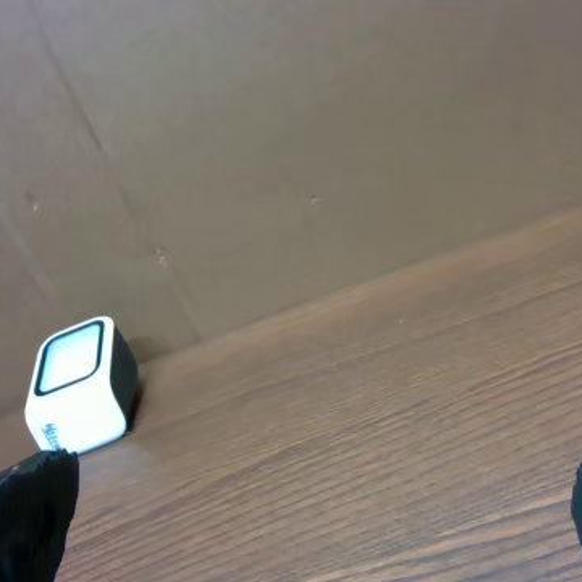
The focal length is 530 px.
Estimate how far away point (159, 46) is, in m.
0.540
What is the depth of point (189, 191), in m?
0.600
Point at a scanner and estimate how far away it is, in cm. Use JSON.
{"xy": [78, 385], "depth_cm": 50.7}
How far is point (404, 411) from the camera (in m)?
0.407
